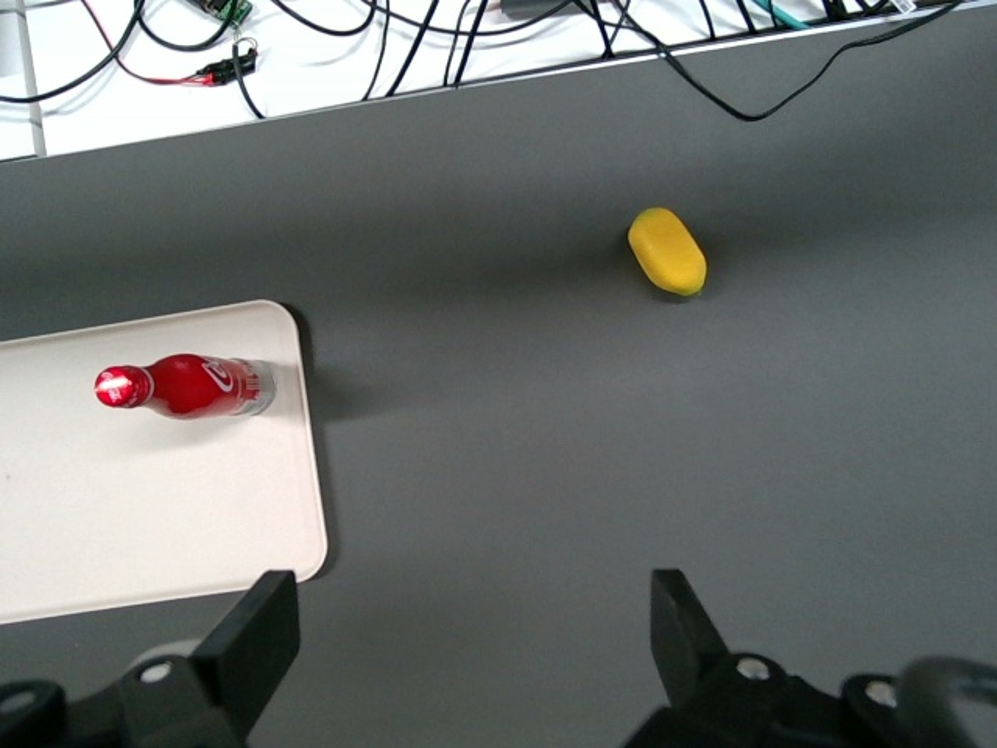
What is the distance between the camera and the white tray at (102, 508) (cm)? 57 centimeters
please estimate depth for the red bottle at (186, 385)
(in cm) 44 centimeters
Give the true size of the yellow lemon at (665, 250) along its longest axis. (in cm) 8 centimeters
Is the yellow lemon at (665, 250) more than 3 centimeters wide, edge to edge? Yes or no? yes
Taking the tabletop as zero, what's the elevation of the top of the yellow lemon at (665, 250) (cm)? 5 centimeters
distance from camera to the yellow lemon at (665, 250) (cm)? 51 centimeters
